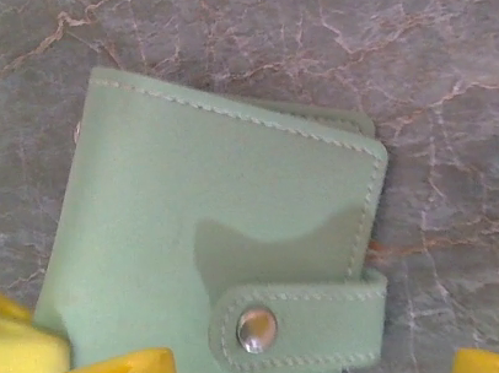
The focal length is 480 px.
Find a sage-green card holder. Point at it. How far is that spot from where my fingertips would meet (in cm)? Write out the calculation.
Where the fingertips would meet: pixel (314, 371), depth: about 9.3 cm
Sage-green card holder: pixel (218, 214), depth: about 11.0 cm
Ahead = object depth - fingertip depth = 11.0 - 9.3 = 1.7 cm
Right of the fingertips: about -2.2 cm
Down from the fingertips: about -3.0 cm
Straight-line distance = sqrt(ahead^2 + right^2 + down^2) = sqrt(1.7^2 + (-2.2)^2 + (-3.0)^2) = 4.1 cm
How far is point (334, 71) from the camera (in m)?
0.135
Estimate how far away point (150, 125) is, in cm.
10.5
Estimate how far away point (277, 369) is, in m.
0.110
